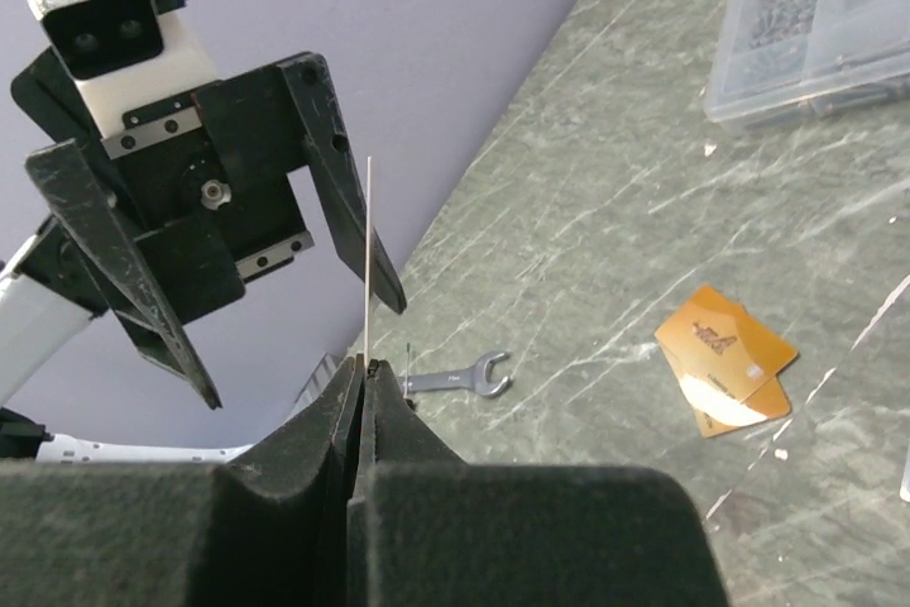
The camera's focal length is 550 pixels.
### how long the orange-gold card near x=726, y=354 in real life
About 4.2 inches.

### Let me know the depth of the orange-gold card near x=726, y=354.
About 15.1 inches.

